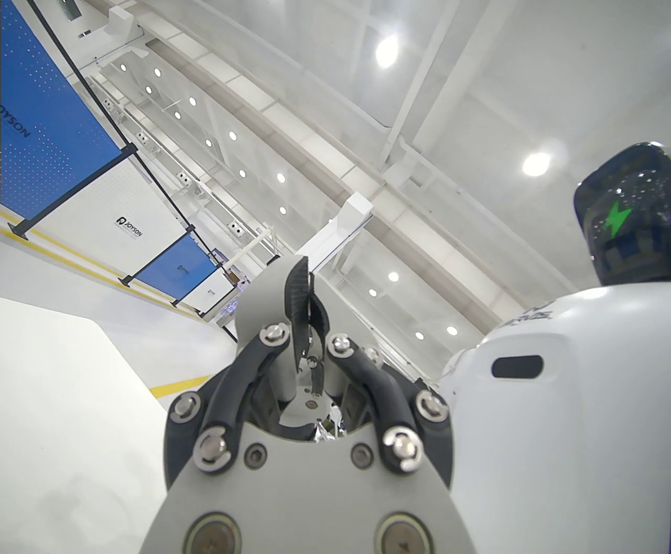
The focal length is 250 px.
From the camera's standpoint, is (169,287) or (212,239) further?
(212,239)

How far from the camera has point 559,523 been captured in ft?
0.446

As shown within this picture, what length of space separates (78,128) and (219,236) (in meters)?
5.545

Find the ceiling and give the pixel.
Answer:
[472,78]

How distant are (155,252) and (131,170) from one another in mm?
1274

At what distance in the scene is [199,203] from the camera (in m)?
7.121

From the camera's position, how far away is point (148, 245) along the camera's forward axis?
9.972 ft

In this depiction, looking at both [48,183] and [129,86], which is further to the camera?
[129,86]

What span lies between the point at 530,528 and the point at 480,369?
0.167 meters

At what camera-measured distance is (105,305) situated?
2.218 metres

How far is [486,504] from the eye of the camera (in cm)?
18.9

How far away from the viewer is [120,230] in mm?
2575

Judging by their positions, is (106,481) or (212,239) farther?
(212,239)

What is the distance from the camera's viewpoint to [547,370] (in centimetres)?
20.8

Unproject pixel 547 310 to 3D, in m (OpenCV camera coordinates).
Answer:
(0.237, 0.031, 0.247)

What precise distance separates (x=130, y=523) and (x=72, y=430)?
165 mm

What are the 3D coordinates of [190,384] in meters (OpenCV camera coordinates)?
(-1.271, 1.042, 2.459)

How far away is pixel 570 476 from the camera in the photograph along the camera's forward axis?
0.147 m
